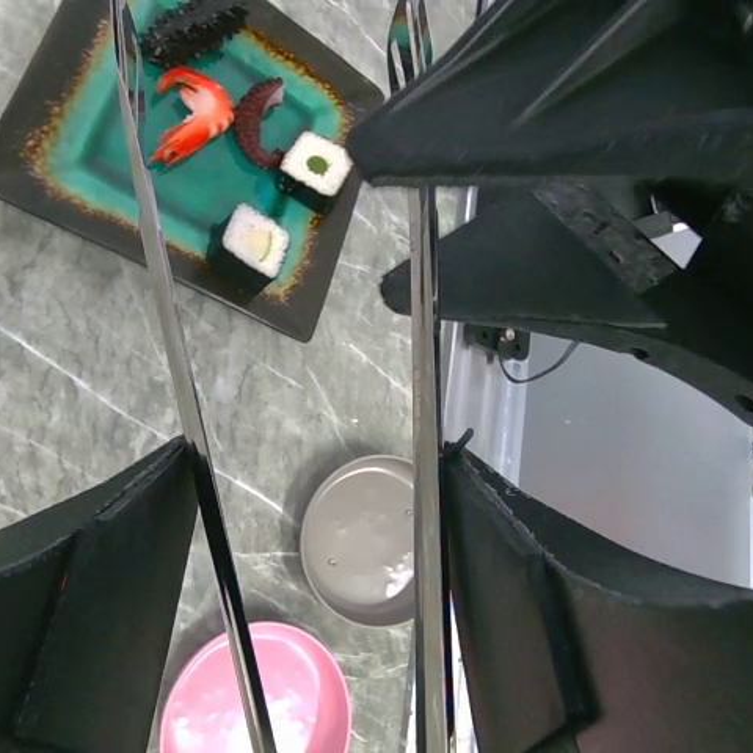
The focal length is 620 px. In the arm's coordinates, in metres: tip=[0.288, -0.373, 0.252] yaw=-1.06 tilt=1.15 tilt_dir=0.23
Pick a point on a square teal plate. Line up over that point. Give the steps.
Square teal plate: at (54, 160)
Where the gripper would land: (114, 473)
Error right in the image ≈ -0.050 m
Error up in the image ≈ 0.167 m
Image right, in the arm's axes = (cos(yaw), sin(yaw)) = (cos(-1.06), sin(-1.06)) = (0.489, -0.872)
Image up, in the arm's axes = (-sin(yaw), cos(yaw)) = (0.872, 0.489)
Move = error right · image right + error up · image up = -0.050 · (0.489, -0.872) + 0.167 · (0.872, 0.489) = (0.121, 0.125) m
Goal = tip + move = (0.288, -0.373) + (0.121, 0.125) = (0.409, -0.248) m
Distance to move = √(0.121² + 0.125²) = 0.174 m
Already lined up (within 0.02 m)? 0.174 ≥ 0.02, so no
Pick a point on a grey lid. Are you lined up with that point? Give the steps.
Grey lid: at (356, 537)
Where the gripper would land: (114, 473)
Error right in the image ≈ 0.163 m
Error up in the image ≈ -0.039 m
Image right, in the arm's axes = (cos(yaw), sin(yaw)) = (cos(-1.06), sin(-1.06)) = (0.489, -0.872)
Image up, in the arm's axes = (-sin(yaw), cos(yaw)) = (0.872, 0.489)
Move = error right · image right + error up · image up = 0.163 · (0.489, -0.872) + (-0.039) · (0.872, 0.489) = (0.046, -0.161) m
Goal = tip + move = (0.288, -0.373) + (0.046, -0.161) = (0.334, -0.534) m
Distance to move = √(0.046² + (-0.161)²) = 0.167 m
Lined up (within 0.02 m)? 0.167 ≥ 0.02, so no
